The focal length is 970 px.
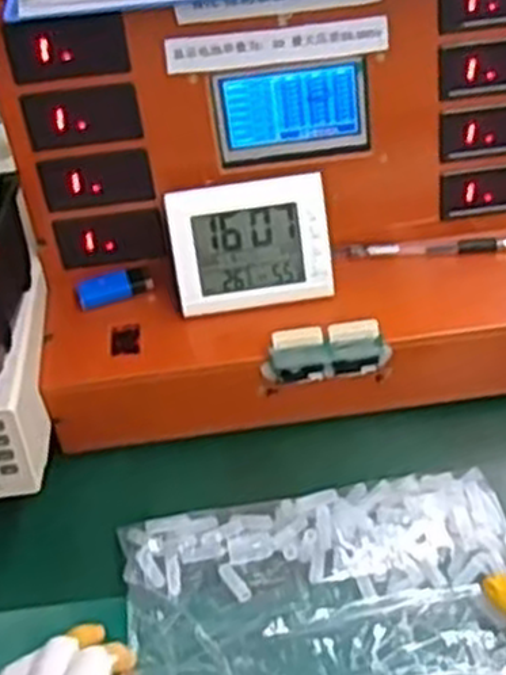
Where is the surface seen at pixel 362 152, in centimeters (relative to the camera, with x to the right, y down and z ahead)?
(8.2, -13.8, 70.5)

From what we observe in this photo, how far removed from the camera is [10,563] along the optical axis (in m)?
0.718

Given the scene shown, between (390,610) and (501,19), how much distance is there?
40.2 centimetres

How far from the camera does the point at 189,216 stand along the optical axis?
679 mm

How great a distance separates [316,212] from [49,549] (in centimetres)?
31.3

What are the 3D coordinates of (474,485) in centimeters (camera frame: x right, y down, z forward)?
(15.1, 10.0, 66.4)

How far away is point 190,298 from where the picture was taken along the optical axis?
70.1 centimetres

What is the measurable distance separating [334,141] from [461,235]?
0.126m

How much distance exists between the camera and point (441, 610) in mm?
624

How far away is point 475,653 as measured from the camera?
1.962 ft

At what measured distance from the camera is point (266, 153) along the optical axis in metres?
0.707

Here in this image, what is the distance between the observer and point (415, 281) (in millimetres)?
735

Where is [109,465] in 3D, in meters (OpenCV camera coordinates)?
(-0.108, 0.095, 0.749)

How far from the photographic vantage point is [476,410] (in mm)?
746

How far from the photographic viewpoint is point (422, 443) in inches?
29.24

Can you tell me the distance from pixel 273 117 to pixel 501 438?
0.296 meters

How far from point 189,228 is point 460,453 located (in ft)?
0.874

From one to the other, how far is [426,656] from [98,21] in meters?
0.452
